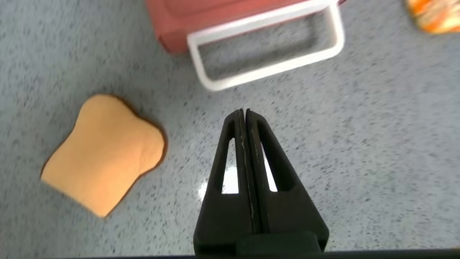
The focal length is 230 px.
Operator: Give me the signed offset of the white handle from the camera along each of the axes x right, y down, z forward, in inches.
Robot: (0.9, -3.7, 8.2)
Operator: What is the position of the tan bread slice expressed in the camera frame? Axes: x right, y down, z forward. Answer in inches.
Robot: (-4.6, 0.8, 9.3)
